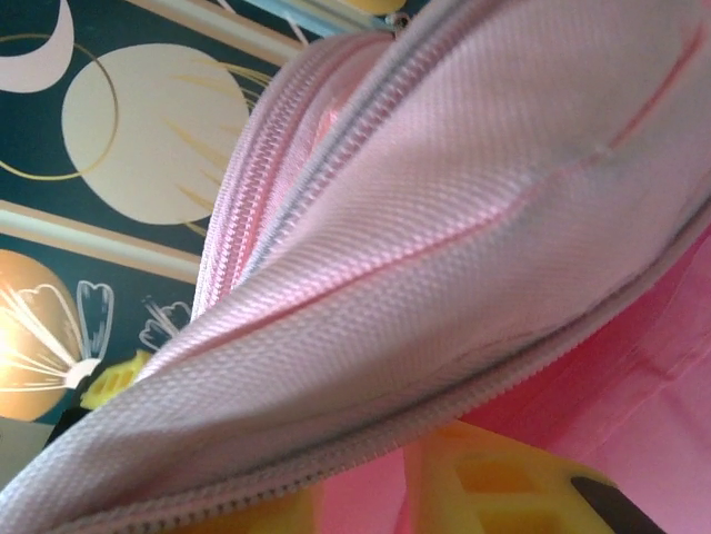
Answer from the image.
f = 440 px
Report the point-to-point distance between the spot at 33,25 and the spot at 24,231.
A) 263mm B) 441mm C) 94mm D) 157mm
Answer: A)
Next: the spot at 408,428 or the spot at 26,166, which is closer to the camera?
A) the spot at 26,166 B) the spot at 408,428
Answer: B)
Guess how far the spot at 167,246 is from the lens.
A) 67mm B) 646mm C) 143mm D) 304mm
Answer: B)
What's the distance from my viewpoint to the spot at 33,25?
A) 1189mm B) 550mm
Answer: B)
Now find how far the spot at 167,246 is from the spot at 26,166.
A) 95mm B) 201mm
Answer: B)
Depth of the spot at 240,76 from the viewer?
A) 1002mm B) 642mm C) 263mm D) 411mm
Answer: B)
